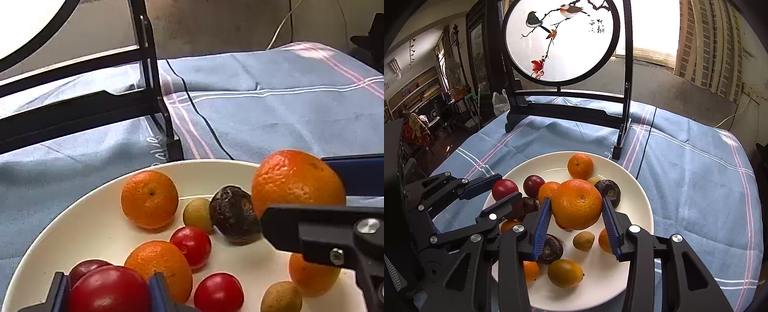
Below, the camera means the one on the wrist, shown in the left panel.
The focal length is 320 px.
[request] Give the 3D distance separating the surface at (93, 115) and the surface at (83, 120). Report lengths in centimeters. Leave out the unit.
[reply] 1.3
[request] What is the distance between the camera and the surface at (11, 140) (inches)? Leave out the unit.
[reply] 12.4
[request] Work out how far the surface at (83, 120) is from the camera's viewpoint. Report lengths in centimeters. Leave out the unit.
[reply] 33.9
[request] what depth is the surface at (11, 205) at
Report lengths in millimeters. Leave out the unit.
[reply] 277
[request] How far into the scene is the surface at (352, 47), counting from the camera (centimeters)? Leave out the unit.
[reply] 115.6
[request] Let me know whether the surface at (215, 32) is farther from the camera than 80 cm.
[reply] Yes.
